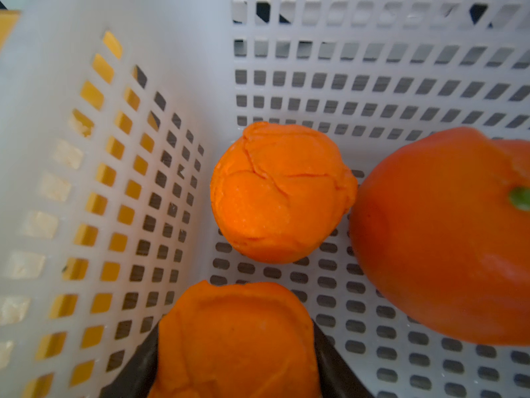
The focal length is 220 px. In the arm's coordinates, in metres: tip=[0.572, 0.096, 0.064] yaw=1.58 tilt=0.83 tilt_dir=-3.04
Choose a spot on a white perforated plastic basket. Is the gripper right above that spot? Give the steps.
White perforated plastic basket: at (76, 235)
Going straight down, the gripper lands at: (239, 327)
Offset right in the picture ≈ -0.054 m
Offset up in the picture ≈ 0.030 m
Picture right, in the arm's axes = (cos(yaw), sin(yaw)) = (cos(1.58), sin(1.58)) = (-0.009, 1.000)
Picture up, in the arm's axes = (-sin(yaw), cos(yaw)) = (-1.000, -0.009)
Move = offset right · picture right + offset up · picture up = -0.054 · (-0.009, 1.000) + 0.030 · (-1.000, -0.009) = (-0.030, -0.054) m
Target = tip + move = (0.572, 0.096) + (-0.030, -0.054) = (0.542, 0.042) m
Length of the move = √((-0.030)² + (-0.054)²) = 0.062 m
Lined up (within 0.02 m)? 0.062 ≥ 0.02, so no
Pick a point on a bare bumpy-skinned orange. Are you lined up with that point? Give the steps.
Bare bumpy-skinned orange: at (284, 185)
Going straight down, the gripper lands at: (239, 327)
Offset right in the picture ≈ 0.019 m
Offset up in the picture ≈ 0.050 m
Picture right, in the arm's axes = (cos(yaw), sin(yaw)) = (cos(1.58), sin(1.58)) = (-0.009, 1.000)
Picture up, in the arm's axes = (-sin(yaw), cos(yaw)) = (-1.000, -0.009)
Move = offset right · picture right + offset up · picture up = 0.019 · (-0.009, 1.000) + 0.050 · (-1.000, -0.009) = (-0.050, 0.019) m
Target = tip + move = (0.572, 0.096) + (-0.050, 0.019) = (0.522, 0.115) m
Length of the move = √((-0.050)² + 0.019²) = 0.053 m
Lined up (within 0.02 m)? 0.053 ≥ 0.02, so no
